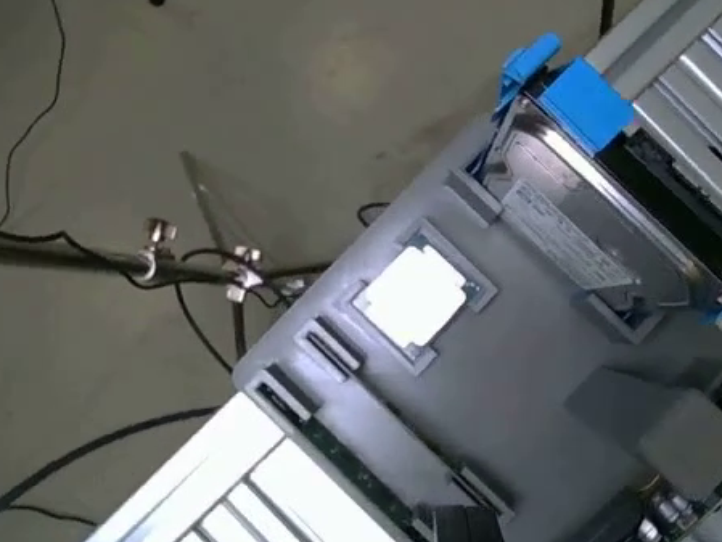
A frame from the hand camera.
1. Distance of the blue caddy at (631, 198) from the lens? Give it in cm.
19.5 cm from the camera.
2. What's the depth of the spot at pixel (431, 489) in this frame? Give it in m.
Maybe 0.338 m.
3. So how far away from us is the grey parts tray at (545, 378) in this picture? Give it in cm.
It's about 33.7 cm away.
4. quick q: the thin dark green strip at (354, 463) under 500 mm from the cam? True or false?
True
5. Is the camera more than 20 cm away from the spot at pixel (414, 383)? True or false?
True
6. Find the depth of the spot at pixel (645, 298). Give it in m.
Maybe 0.247 m.
